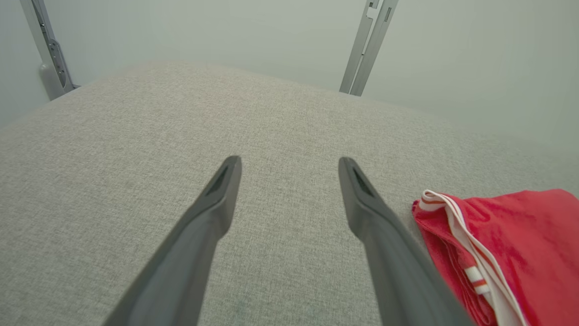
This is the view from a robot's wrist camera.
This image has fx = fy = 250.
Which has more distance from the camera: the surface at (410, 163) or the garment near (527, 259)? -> the surface at (410, 163)
